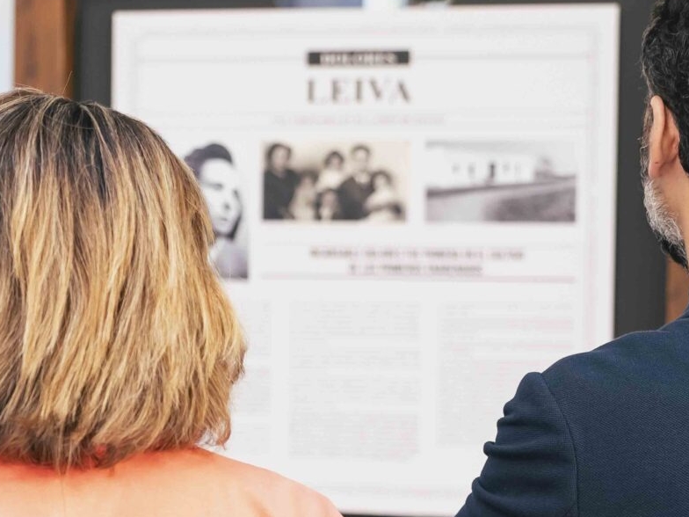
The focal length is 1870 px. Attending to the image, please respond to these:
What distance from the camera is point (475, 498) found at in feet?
6.92

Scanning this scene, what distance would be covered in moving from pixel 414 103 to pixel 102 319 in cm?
189

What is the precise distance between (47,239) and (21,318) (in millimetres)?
78

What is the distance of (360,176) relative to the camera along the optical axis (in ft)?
11.7

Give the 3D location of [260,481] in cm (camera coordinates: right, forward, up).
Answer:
(-8, 179, -21)

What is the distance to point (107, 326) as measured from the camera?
68.0 inches

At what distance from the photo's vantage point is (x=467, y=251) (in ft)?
11.7

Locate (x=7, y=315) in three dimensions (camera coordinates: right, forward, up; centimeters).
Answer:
(-31, 172, -5)

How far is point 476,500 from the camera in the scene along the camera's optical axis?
2.09 meters

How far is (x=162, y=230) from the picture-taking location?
69.8 inches

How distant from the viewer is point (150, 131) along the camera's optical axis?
1820 millimetres

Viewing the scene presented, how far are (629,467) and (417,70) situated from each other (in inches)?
65.9

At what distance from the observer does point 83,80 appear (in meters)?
3.60

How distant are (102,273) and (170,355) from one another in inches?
4.0

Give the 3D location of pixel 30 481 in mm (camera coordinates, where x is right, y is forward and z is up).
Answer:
(-292, 1724, -208)

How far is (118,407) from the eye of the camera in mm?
1698
